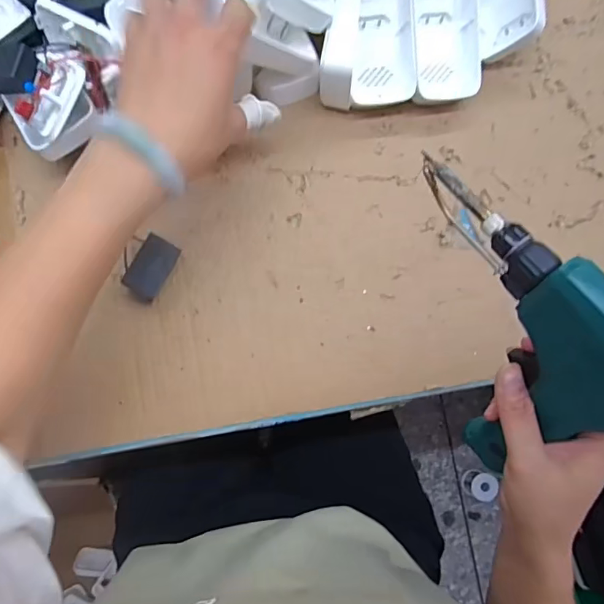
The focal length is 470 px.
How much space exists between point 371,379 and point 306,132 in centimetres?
22.5

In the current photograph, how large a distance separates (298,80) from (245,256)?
15.3cm

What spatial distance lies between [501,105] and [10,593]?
51.6 cm

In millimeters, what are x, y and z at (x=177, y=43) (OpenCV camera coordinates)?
(-77, -154, 311)

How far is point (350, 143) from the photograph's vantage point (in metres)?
0.444

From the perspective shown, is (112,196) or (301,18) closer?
(112,196)

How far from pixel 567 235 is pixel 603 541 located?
0.780 metres

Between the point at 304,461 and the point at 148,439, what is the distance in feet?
0.921

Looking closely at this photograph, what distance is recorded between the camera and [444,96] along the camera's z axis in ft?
1.439

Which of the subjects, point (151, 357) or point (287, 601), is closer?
point (287, 601)

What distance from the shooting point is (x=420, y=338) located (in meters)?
0.412

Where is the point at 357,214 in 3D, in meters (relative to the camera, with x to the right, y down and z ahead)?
(0.049, -0.074, 0.432)

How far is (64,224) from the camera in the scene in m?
0.277

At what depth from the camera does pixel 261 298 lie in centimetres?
40.9

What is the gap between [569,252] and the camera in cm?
43.6

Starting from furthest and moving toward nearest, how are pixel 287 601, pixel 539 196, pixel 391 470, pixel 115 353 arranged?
1. pixel 391 470
2. pixel 539 196
3. pixel 115 353
4. pixel 287 601

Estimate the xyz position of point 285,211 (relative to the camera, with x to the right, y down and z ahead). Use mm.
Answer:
(-15, -76, 427)

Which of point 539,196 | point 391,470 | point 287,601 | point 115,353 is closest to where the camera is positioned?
point 287,601

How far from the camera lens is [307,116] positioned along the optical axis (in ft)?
1.458

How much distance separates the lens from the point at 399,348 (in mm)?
408

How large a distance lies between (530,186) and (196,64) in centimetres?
30.6

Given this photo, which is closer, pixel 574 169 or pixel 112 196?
pixel 112 196

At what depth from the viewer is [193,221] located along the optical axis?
16.55 inches
